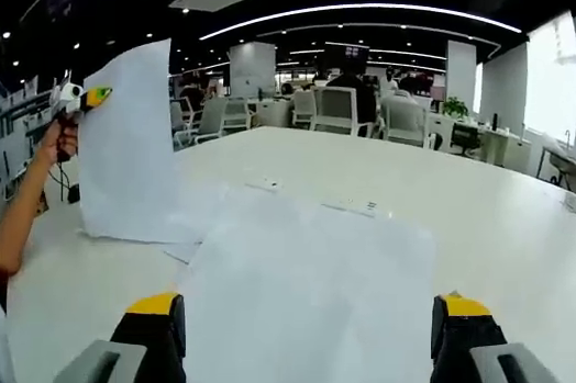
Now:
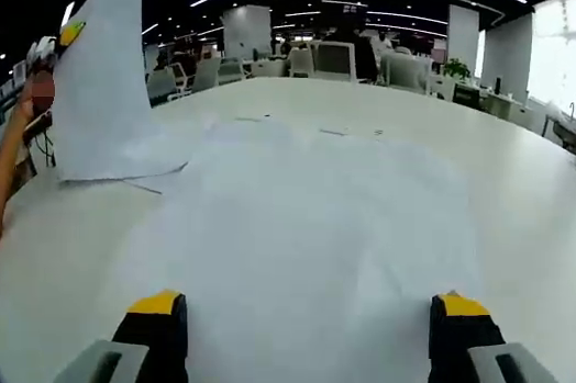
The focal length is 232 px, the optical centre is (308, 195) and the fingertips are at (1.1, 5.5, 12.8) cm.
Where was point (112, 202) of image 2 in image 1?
[137, 263]
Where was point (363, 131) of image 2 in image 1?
[358, 199]
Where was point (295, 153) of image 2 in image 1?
[299, 230]
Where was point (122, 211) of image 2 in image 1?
[146, 274]
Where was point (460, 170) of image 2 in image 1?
[445, 234]
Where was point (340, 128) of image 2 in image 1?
[339, 202]
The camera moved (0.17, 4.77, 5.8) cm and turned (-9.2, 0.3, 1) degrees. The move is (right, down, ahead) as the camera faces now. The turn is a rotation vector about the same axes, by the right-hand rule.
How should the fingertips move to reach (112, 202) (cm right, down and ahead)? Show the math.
In image 1: (137, 263)
Lens distortion: too large to triangulate
Depth ≈ 18.6 cm
Right of the camera ≈ -21.4 cm
Down from the camera ≈ 0.8 cm
Offset = (right, down, depth) − fingertips = (-21.4, 0.8, 18.6) − (1.1, 5.5, 12.8) = (-22.5, -4.7, 5.8) cm
Between the fingers? no
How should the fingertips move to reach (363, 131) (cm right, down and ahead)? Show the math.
In image 1: (358, 199)
Lens distortion: too large to triangulate
Depth ≈ 33.5 cm
Right of the camera ≈ 8.3 cm
Down from the camera ≈ -9.8 cm
Offset = (right, down, depth) − fingertips = (8.3, -9.8, 33.5) − (1.1, 5.5, 12.8) = (7.2, -15.3, 20.7) cm
Between the fingers? no
